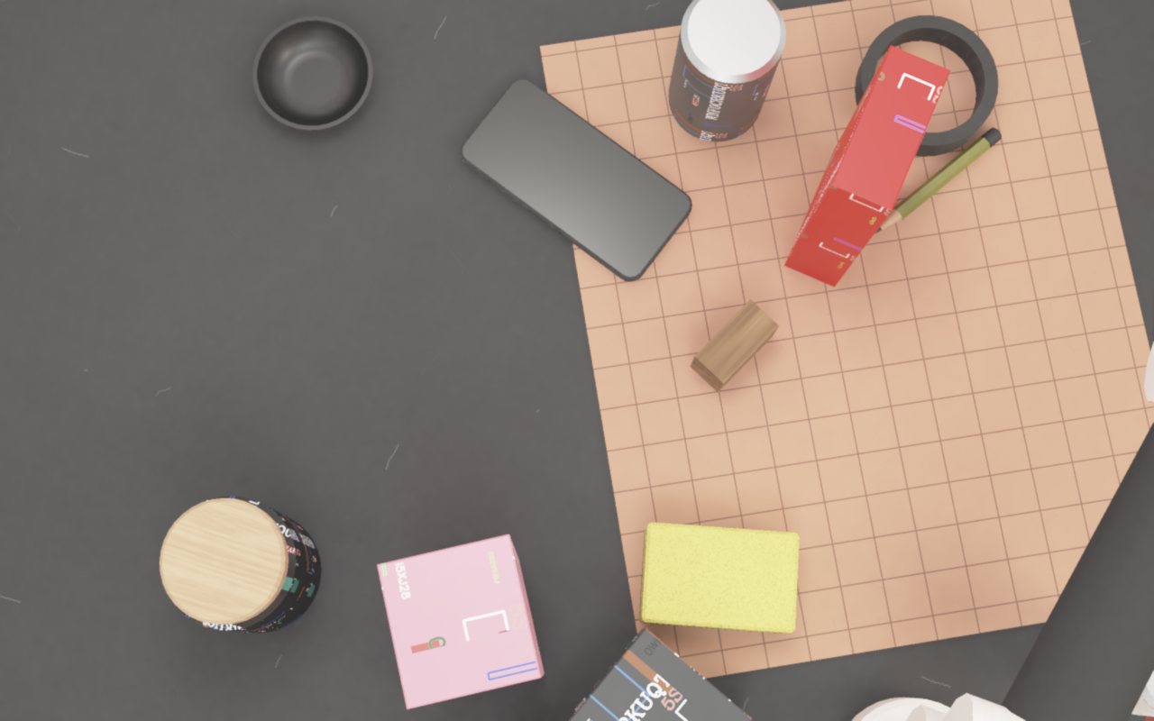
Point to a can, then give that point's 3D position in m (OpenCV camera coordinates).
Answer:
(725, 66), at (0.092, -0.183, 0.979)

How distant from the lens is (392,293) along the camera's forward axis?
1.08 metres

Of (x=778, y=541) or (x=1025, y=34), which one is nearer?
(x=778, y=541)

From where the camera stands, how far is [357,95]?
109.0 cm

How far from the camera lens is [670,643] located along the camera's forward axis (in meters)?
1.03

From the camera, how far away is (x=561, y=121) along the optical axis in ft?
3.58

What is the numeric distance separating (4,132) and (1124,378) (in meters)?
0.79

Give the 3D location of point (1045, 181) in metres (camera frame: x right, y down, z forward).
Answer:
(0.326, -0.124, 1.095)

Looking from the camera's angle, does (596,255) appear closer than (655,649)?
No

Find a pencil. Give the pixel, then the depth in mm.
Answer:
[942, 177], 1084 mm

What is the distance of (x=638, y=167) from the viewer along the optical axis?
108.5 cm

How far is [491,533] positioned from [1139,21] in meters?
0.58

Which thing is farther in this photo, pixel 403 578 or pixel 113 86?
pixel 113 86

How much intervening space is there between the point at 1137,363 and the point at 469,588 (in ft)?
1.70

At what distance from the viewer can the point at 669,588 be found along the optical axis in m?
1.00

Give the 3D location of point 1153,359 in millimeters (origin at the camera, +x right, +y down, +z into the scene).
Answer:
(321, -1, 877)

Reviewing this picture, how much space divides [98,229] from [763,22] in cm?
47.1

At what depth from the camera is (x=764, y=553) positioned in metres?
1.00

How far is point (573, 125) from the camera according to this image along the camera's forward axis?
1090 millimetres
